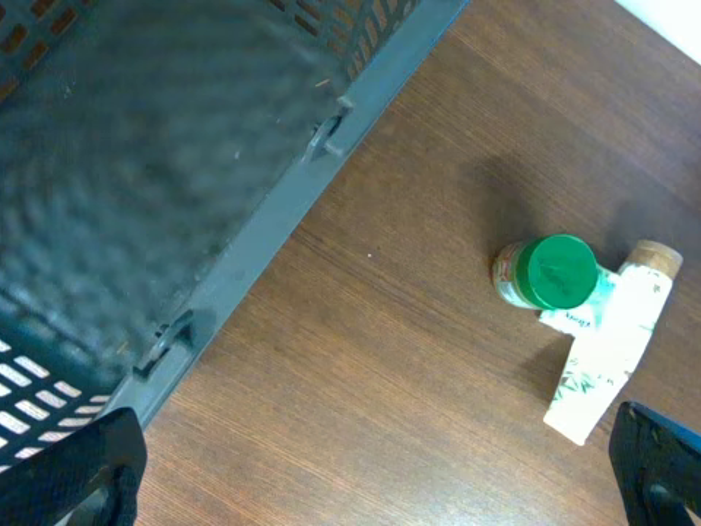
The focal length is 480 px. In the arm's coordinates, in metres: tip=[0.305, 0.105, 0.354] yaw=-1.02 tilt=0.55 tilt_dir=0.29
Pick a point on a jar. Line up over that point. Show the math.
Jar: at (546, 271)
Spot straight below the gripper: (319, 325)
Error right in the image ~ 0.190 m
Error up in the image ~ 0.051 m
Image right, in the arm's axes = (cos(yaw), sin(yaw)) = (cos(-1.02), sin(-1.02)) = (0.523, -0.852)
Image up, in the arm's axes = (-sin(yaw), cos(yaw)) = (0.852, 0.523)
Move = error right * image right + error up * image up = 0.190 * (0.523, -0.852) + 0.051 * (0.852, 0.523) = (0.143, -0.135) m
New position = tip + move = (0.305, 0.105) + (0.143, -0.135) = (0.448, -0.030) m
Distance to move = sqrt(0.143**2 + (-0.135)**2) = 0.197 m
Lined up already (within 0.02 m)? 0.197 >= 0.02, so no
